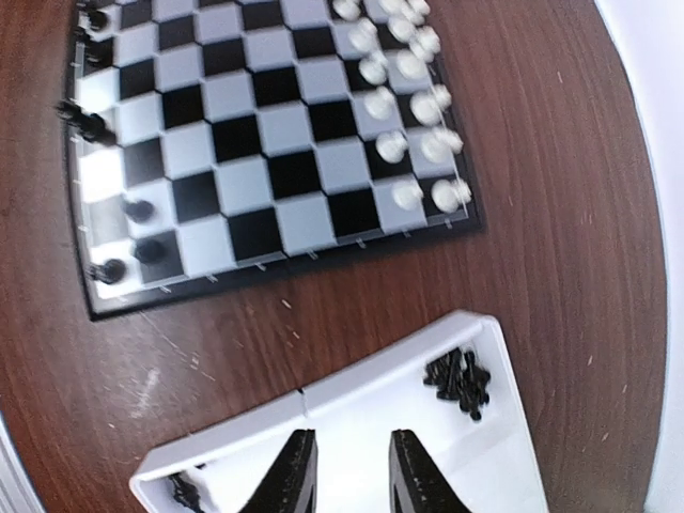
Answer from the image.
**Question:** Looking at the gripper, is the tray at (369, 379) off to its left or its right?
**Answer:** Right, no doubt.

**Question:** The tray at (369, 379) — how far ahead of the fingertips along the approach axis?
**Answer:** About 10.1 centimeters, forward only.

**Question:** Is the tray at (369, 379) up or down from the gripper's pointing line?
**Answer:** It's down.

